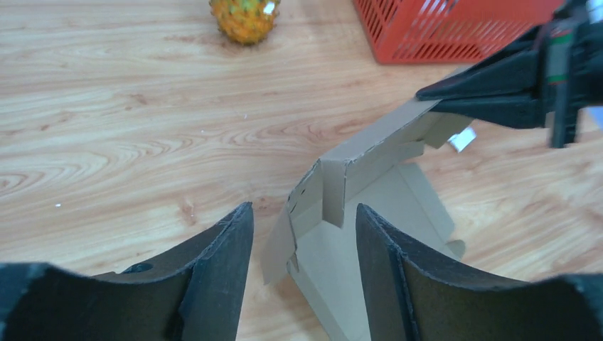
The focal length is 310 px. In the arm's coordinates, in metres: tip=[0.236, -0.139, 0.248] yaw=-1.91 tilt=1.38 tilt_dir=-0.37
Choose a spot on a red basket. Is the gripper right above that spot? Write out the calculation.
Red basket: pixel (422, 31)
Going straight down, the gripper lands at: (287, 241)
Error right in the picture ≈ 0.210 m
Error up in the picture ≈ 0.367 m
Picture right, in the arm's axes = (cos(yaw), sin(yaw)) = (cos(-1.91), sin(-1.91)) = (-0.333, -0.943)
Picture up, in the arm's axes = (-sin(yaw), cos(yaw)) = (0.943, -0.333)
Move = error right × picture right + error up × picture up = 0.210 × (-0.333, -0.943) + 0.367 × (0.943, -0.333) = (0.276, -0.320) m
Goal = tip + move = (0.236, -0.139) + (0.276, -0.320) = (0.512, -0.459) m
Length of the move = √(0.276² + (-0.320)²) = 0.423 m
Lined up (within 0.02 m)? 0.423 ≥ 0.02, so no
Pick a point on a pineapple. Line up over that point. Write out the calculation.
Pineapple: pixel (245, 17)
Going straight down, the gripper lands at: (287, 241)
Error right in the picture ≈ -0.059 m
Error up in the picture ≈ 0.345 m
Picture right, in the arm's axes = (cos(yaw), sin(yaw)) = (cos(-1.91), sin(-1.91)) = (-0.333, -0.943)
Picture up, in the arm's axes = (-sin(yaw), cos(yaw)) = (0.943, -0.333)
Move = error right × picture right + error up × picture up = -0.059 × (-0.333, -0.943) + 0.345 × (0.943, -0.333) = (0.345, -0.059) m
Goal = tip + move = (0.236, -0.139) + (0.345, -0.059) = (0.581, -0.198) m
Length of the move = √(0.345² + (-0.059)²) = 0.350 m
Already lined up (within 0.02 m)? 0.350 ≥ 0.02, so no
